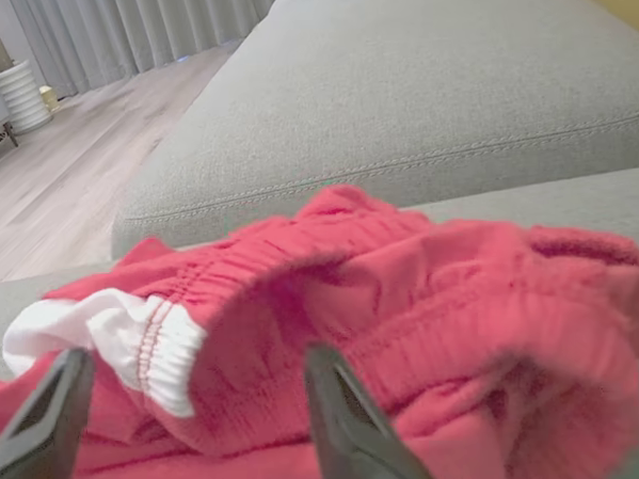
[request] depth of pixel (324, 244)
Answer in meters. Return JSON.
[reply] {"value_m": 0.131}
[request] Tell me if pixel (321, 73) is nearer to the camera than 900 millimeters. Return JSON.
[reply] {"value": true}
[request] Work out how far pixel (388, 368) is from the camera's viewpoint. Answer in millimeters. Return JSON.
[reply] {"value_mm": 117}
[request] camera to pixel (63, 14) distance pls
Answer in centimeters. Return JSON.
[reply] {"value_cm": 347.9}
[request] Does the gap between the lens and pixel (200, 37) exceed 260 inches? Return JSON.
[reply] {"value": false}
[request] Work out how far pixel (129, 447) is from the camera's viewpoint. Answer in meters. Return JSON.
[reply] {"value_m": 0.119}
